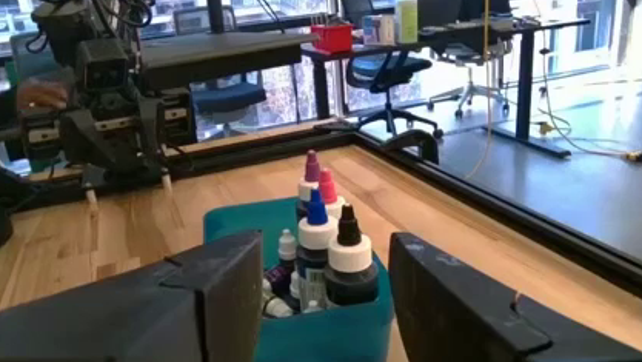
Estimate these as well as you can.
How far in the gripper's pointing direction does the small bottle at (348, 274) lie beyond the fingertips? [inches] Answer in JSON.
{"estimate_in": 6.8}
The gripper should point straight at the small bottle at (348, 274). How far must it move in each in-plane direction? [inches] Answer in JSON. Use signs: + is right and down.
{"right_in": 1.1, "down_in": 4.6}
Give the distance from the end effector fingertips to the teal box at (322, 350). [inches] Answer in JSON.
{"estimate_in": 8.8}
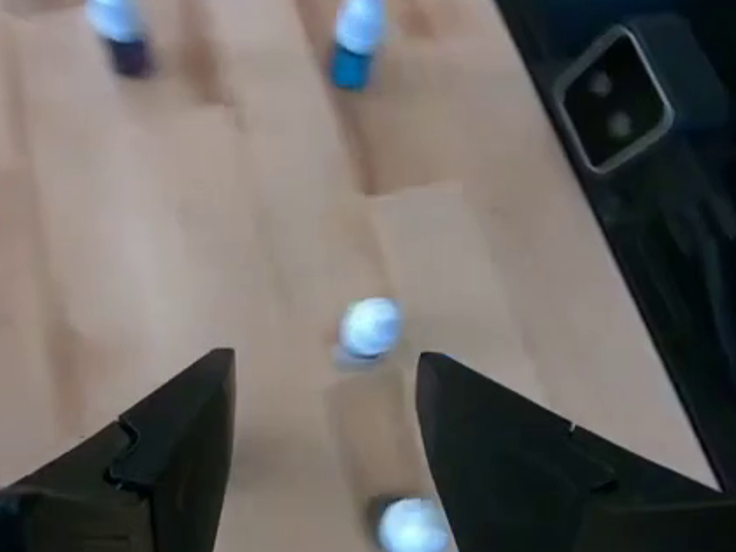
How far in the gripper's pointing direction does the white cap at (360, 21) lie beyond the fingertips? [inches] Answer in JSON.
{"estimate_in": 5.5}
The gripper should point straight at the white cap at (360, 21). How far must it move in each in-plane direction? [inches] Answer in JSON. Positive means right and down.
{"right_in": 0.7, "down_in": -3.0}
